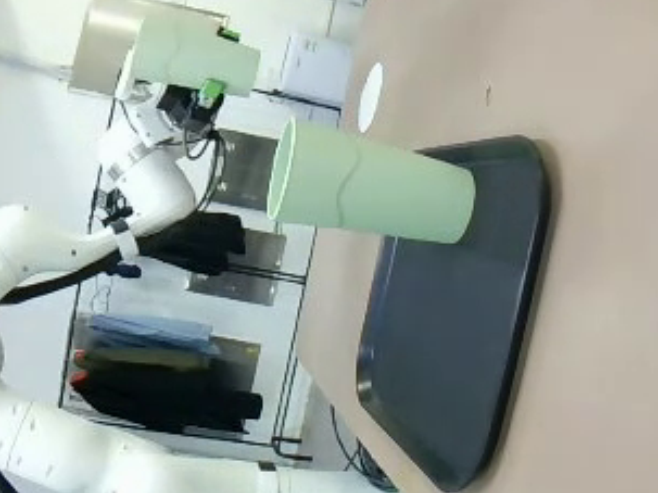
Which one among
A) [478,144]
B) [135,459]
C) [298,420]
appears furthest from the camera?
[298,420]

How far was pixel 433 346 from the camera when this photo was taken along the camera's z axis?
2.171ft

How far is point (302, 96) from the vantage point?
425.9 centimetres

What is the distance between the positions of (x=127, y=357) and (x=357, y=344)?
3.432 metres

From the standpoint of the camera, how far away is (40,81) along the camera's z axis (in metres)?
4.202

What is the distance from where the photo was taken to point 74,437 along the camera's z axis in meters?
0.961

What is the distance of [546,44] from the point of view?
566 mm

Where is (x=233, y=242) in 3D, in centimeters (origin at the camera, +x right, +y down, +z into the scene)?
(-50.2, -2.6, 413.4)

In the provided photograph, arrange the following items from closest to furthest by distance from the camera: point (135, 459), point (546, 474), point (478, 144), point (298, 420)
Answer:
point (546, 474) → point (478, 144) → point (135, 459) → point (298, 420)

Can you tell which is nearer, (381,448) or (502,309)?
(502,309)

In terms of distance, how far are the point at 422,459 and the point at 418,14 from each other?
21.19 inches

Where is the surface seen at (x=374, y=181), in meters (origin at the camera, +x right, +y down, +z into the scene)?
(0.035, -0.051, 0.612)

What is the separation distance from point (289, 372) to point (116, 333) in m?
1.002

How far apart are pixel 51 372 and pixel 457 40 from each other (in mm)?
3955

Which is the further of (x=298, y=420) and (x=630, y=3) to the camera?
(x=298, y=420)

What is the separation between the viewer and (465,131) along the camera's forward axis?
701 millimetres

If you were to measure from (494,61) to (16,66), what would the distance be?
161.26 inches

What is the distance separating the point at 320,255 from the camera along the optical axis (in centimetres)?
117.7

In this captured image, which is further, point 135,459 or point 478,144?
point 135,459

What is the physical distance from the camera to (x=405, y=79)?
2.999 ft

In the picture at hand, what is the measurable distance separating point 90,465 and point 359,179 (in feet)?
1.908

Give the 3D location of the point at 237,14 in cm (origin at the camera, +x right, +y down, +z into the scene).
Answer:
(-51.5, -134.0, 438.8)

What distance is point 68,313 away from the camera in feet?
13.881
